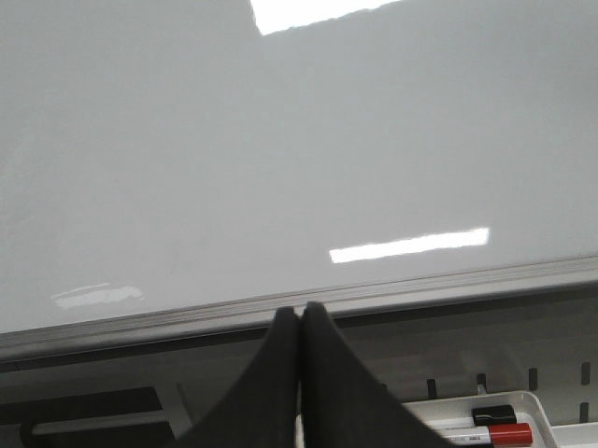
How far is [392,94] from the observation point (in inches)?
12.59

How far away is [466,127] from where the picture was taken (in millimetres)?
308

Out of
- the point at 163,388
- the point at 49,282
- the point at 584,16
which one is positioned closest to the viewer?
the point at 584,16

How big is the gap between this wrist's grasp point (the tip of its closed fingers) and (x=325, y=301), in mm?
194

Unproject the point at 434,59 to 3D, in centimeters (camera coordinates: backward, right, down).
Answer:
(-31.7, 9.0, -10.7)

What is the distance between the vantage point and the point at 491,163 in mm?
303

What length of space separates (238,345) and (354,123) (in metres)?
0.180

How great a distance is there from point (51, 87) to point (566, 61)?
0.380 meters

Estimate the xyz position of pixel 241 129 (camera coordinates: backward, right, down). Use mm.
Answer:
(-337, -45, -63)

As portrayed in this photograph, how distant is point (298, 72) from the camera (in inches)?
13.17

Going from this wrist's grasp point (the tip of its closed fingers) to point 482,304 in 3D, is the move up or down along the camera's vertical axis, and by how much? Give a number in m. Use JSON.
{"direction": "down", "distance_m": 0.027}

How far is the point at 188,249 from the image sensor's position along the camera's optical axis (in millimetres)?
333

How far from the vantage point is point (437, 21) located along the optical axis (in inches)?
12.56

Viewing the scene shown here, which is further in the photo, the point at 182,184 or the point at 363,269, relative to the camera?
the point at 182,184

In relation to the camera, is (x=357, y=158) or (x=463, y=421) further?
(x=463, y=421)

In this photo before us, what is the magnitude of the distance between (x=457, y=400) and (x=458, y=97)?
0.243 metres

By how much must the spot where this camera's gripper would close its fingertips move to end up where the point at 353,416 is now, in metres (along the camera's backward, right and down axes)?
(0.049, 0.007, -0.002)

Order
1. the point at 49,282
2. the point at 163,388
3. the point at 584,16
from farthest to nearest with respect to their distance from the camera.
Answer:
the point at 163,388, the point at 49,282, the point at 584,16

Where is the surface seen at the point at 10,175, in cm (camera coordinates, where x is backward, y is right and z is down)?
(-36.8, -23.3, -3.1)

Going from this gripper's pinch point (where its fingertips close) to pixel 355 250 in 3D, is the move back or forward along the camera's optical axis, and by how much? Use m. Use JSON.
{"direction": "forward", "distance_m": 0.195}

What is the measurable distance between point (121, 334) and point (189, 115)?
167mm

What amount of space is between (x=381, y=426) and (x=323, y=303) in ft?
0.803

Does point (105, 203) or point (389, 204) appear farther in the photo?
point (105, 203)

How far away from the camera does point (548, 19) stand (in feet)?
1.001

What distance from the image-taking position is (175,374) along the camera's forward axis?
37.6cm

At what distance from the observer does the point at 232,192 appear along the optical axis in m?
0.332

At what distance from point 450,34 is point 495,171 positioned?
10.0 centimetres
